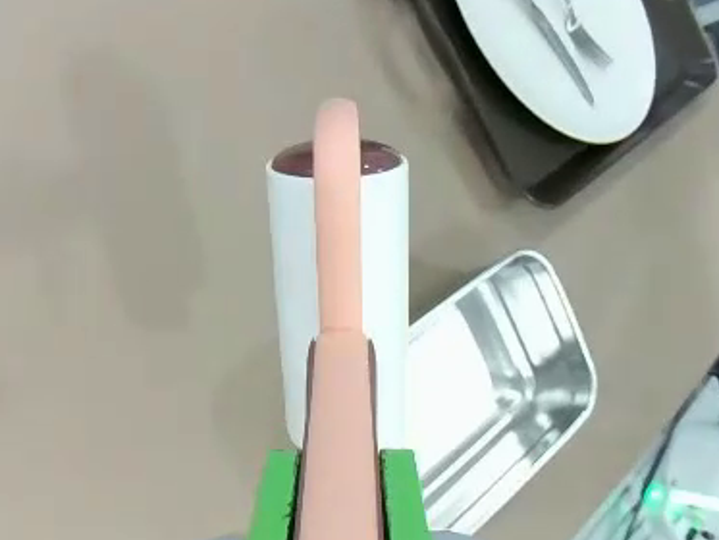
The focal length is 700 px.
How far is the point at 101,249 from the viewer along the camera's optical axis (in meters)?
0.353

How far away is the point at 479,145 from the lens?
1.663 feet

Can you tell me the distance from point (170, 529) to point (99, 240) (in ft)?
0.527

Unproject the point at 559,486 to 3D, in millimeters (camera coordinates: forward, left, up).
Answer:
(511, -157, -167)

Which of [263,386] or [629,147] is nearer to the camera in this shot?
[263,386]

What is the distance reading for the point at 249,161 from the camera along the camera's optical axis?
16.02 inches

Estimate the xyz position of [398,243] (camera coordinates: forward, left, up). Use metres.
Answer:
(0.217, -0.012, 0.008)

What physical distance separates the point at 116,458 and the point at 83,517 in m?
0.037

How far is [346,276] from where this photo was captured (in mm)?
187

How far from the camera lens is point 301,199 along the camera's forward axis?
0.205 m

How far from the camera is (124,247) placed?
1.181 ft

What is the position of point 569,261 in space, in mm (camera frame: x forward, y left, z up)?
(543, -168, 8)

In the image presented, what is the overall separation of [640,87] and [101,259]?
491 millimetres

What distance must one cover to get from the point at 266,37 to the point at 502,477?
1.039ft

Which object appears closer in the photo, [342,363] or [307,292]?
[342,363]

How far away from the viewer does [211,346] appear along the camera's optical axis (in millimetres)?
379

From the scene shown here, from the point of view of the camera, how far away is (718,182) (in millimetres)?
702

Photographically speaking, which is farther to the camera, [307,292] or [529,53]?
[529,53]

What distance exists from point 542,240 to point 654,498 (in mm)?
464

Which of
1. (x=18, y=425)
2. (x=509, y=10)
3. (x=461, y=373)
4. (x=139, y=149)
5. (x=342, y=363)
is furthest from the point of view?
(x=509, y=10)

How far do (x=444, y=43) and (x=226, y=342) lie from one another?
272mm

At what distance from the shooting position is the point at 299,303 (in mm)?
219

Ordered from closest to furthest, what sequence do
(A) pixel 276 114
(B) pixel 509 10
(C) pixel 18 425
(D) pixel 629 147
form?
(C) pixel 18 425 → (A) pixel 276 114 → (B) pixel 509 10 → (D) pixel 629 147
